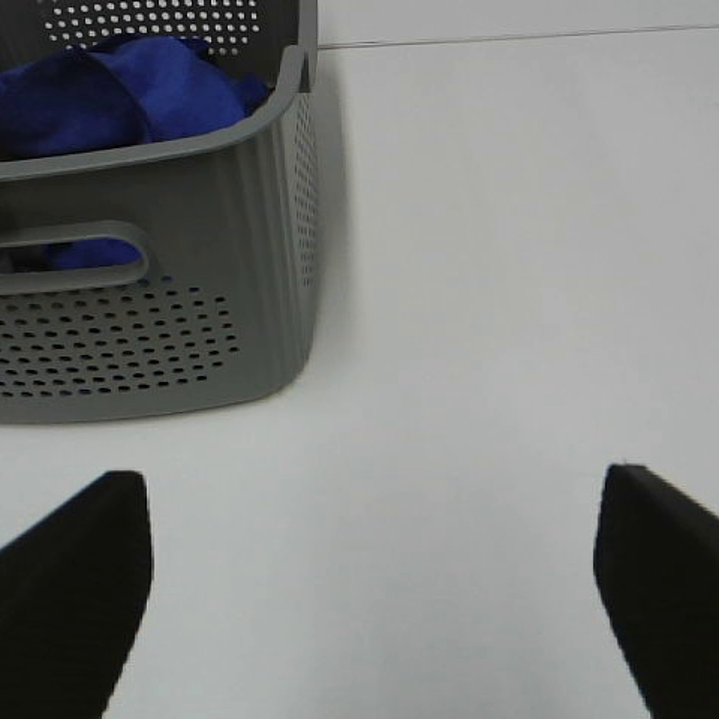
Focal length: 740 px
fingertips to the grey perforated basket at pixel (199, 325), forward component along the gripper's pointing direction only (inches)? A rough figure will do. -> Counting only the direction the gripper points, the grey perforated basket at pixel (199, 325) is ahead of the jaw tips by 10 inches.
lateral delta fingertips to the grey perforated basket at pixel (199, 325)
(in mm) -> Taken left-right from the claw, the grey perforated basket at pixel (199, 325) is located 82 millimetres to the left.
